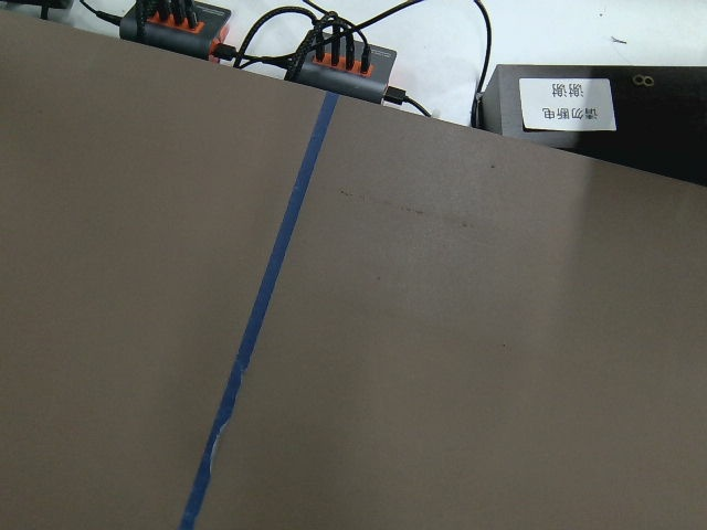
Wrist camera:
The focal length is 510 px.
Q1. Find the distance between the surface at 284,346 and the camera. Give it in centimetres. Roughly is fine. Digits only.
A1. 36

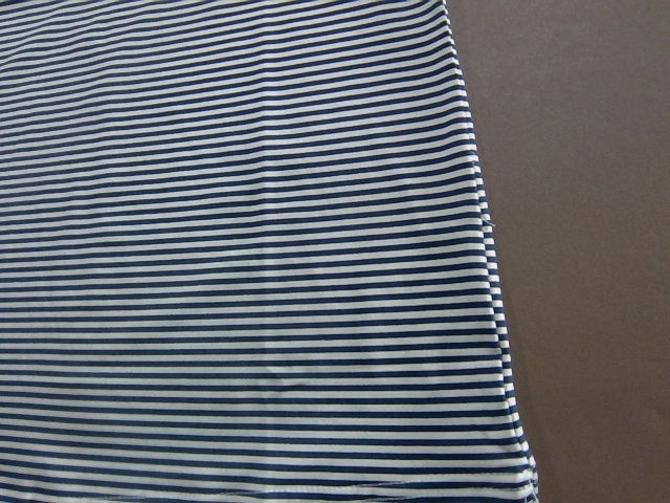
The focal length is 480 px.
Q2. Find the distance between the surface at 434,366 and the camera. Give it in centimetres. Roughly is fine. Digits only.
A2. 23

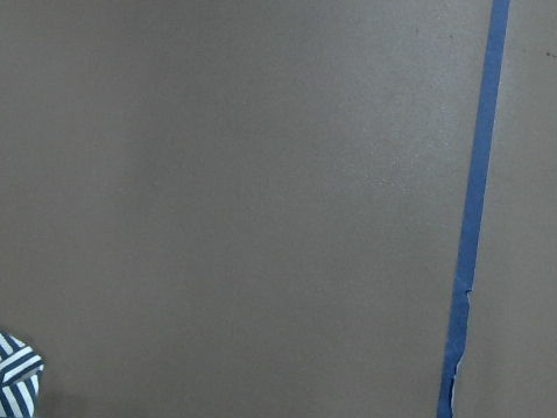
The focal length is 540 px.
Q3. Find the distance between the surface at 286,151 and the camera. Give it in centimetres. Roughly is fine. Digits only.
A3. 30

